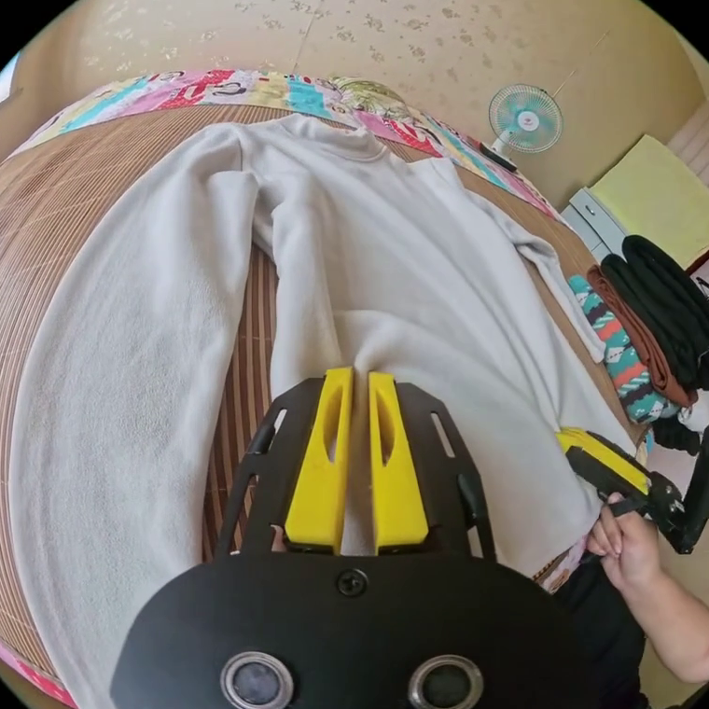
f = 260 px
The spot at (433, 506) — depth?
A) 8 mm B) 17 mm C) 65 mm D) 33 mm
C
For this image, determine the depth of the spot at (432, 528).
A) 19 mm B) 59 mm C) 34 mm
B
How far does the spot at (239, 414) lie from the point of view of this shot?
A) 149 mm B) 74 mm
A
Is distance camera to the spot at (322, 503) smaller than 40 mm?
A) Yes B) No
B
Please identify which of the spot at (248, 430) and the spot at (272, 521) is nearest the camera.
A) the spot at (272, 521) B) the spot at (248, 430)
A
Say how far the spot at (322, 503) is from the spot at (405, 483).
A) 123 mm B) 43 mm C) 25 mm D) 73 mm
C
Camera-to-spot at (405, 483) range?
A) 39 mm B) 247 mm C) 72 mm D) 133 mm
C
